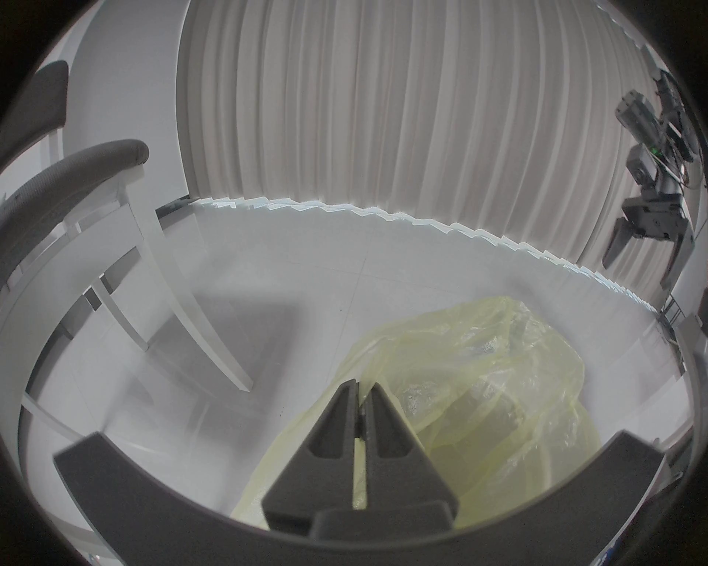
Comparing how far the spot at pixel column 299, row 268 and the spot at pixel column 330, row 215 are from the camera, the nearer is the spot at pixel column 299, row 268.
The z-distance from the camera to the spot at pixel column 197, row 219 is 1090 mm.
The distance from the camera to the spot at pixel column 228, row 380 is 348 mm.
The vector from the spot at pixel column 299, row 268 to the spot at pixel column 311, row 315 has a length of 235 mm.
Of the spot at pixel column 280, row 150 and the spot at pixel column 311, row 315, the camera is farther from the spot at pixel column 280, row 150.
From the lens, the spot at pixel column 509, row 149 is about 755 mm away.
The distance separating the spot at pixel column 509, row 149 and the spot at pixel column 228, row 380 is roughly 1583 mm.
